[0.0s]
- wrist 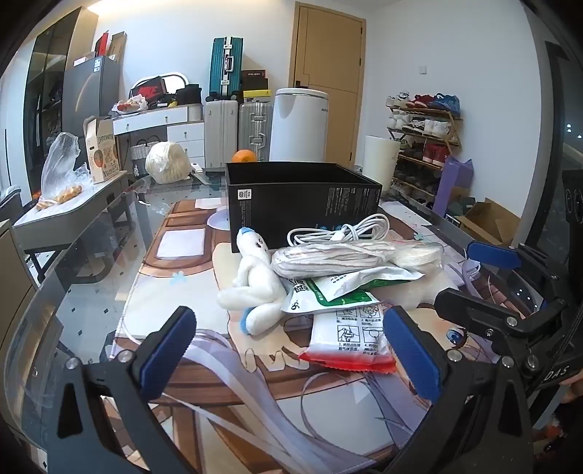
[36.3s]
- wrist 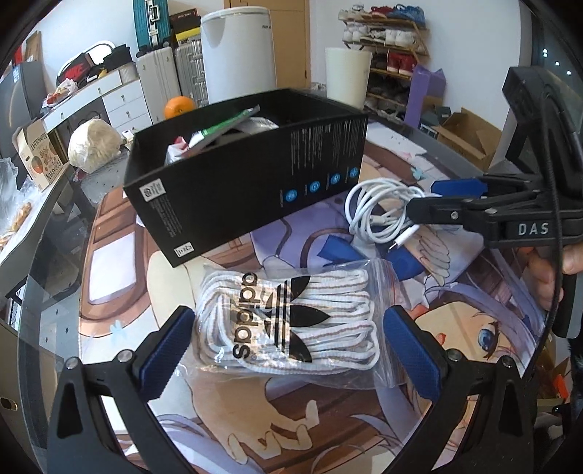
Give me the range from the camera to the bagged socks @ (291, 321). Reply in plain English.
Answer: It's about 10.1 centimeters away.
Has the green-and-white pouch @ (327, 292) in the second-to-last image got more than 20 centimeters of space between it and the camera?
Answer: no
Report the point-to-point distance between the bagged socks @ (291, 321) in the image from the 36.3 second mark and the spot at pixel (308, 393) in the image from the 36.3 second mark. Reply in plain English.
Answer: Roughly 4.1 centimeters.
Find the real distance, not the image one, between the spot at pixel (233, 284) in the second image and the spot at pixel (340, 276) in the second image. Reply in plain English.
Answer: Close to 5.8 centimeters.
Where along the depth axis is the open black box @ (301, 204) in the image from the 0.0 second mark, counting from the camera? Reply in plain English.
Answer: The open black box @ (301, 204) in the image from the 0.0 second mark sits about 22.7 centimeters away.
